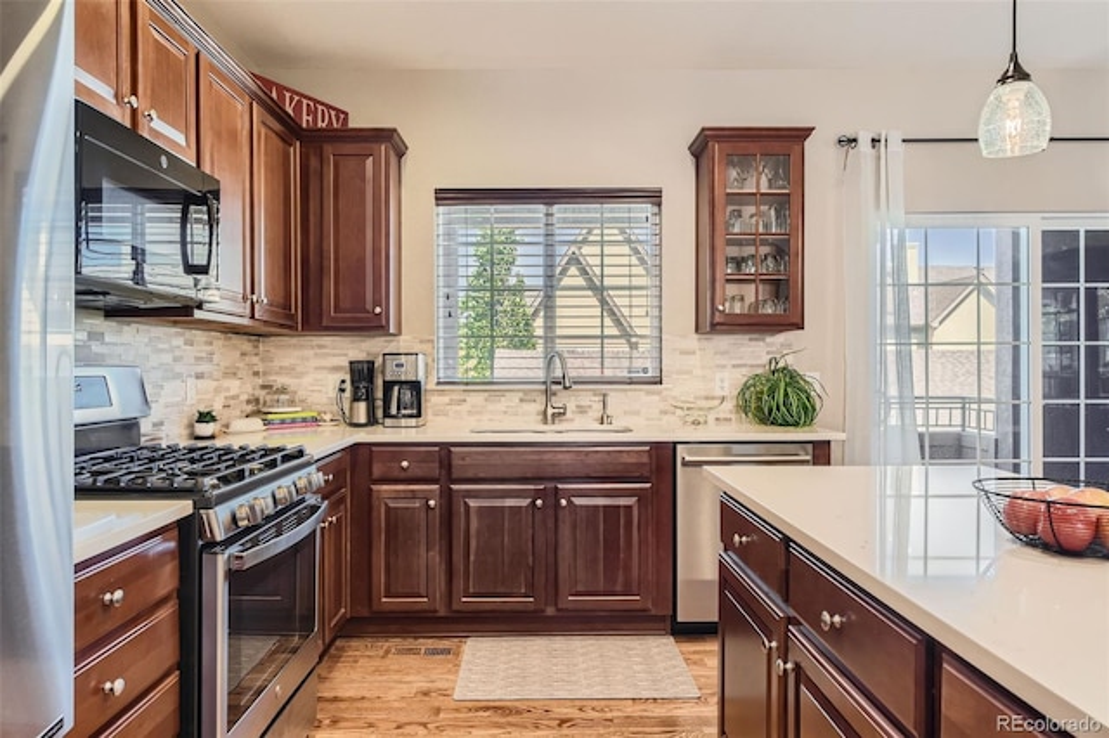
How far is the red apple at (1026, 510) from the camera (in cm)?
110.6
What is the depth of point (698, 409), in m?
3.514
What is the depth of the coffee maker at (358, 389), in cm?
334.6
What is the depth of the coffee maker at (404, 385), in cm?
332.4
